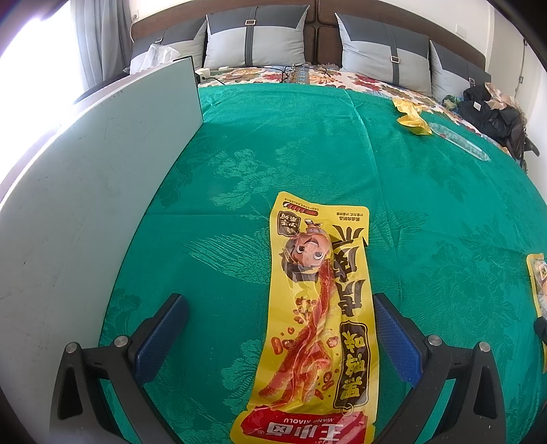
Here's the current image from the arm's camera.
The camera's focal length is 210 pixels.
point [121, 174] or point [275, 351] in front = point [275, 351]
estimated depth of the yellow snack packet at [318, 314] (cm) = 10.5
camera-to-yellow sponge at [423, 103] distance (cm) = Yellow sponge not found.
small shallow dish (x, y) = Small shallow dish not visible.
